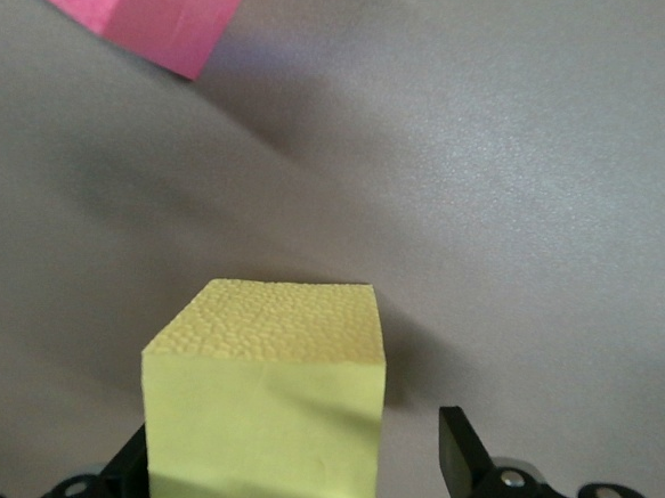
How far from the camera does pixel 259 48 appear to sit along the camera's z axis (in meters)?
0.144

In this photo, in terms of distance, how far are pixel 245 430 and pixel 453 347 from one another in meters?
0.087

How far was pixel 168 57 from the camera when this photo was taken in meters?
0.121

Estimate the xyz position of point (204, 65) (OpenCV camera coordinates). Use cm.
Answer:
(-4.2, -6.0, 14.5)

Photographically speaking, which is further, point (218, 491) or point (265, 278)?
point (265, 278)

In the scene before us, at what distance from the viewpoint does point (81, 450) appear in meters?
0.179

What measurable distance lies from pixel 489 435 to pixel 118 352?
148 millimetres

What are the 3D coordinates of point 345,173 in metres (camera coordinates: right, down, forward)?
(0.004, -0.026, 0.151)

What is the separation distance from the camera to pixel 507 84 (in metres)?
0.142

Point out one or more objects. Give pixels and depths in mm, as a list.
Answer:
- pink block (159, 13): 105 mm
- yellow block (272, 411): 104 mm
- brown table (518, 185): 149 mm

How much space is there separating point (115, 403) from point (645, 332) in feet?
0.667

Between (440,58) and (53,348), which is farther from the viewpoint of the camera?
(53,348)

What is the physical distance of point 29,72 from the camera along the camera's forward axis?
0.486 feet

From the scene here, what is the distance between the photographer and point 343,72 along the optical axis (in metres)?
0.144

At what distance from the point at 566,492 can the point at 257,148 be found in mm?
180

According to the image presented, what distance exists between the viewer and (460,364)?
0.538 feet

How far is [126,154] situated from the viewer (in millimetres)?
153

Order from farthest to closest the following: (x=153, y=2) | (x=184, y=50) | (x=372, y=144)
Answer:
(x=372, y=144), (x=184, y=50), (x=153, y=2)
